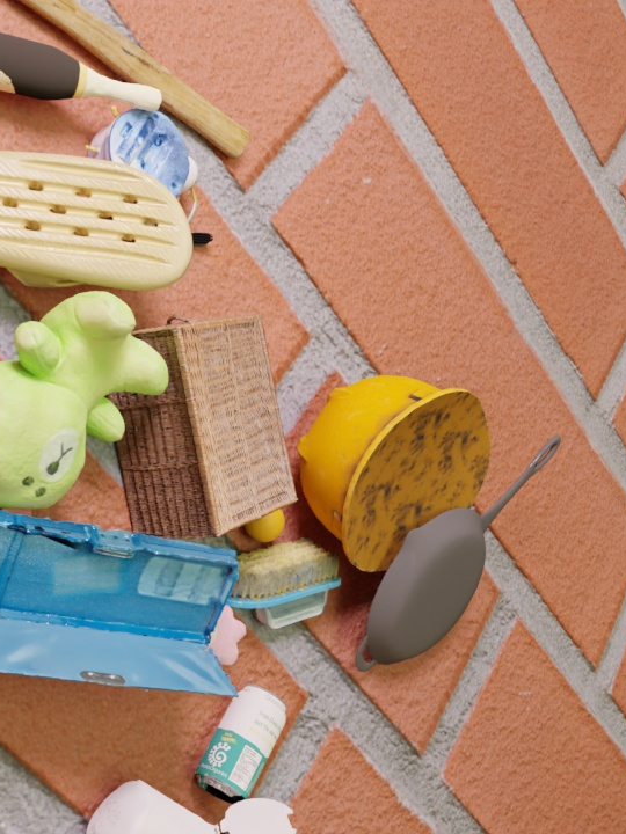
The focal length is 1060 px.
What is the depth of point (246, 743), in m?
0.973
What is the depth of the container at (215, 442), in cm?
96.0
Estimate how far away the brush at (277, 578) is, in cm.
104.4
